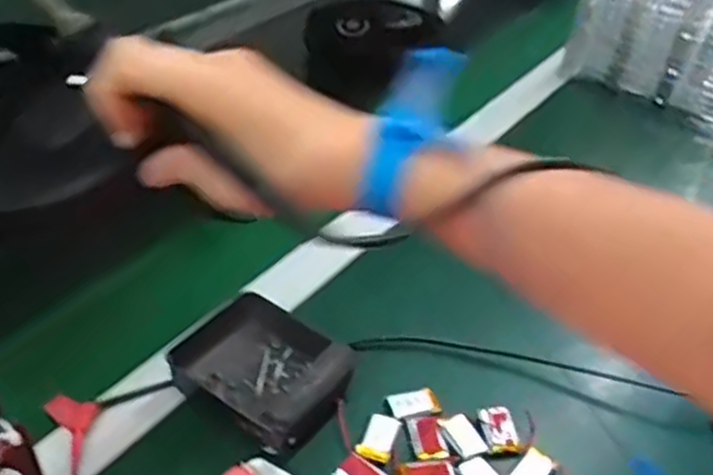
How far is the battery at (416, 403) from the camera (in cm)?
46.9
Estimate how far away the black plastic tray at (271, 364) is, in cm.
46.6
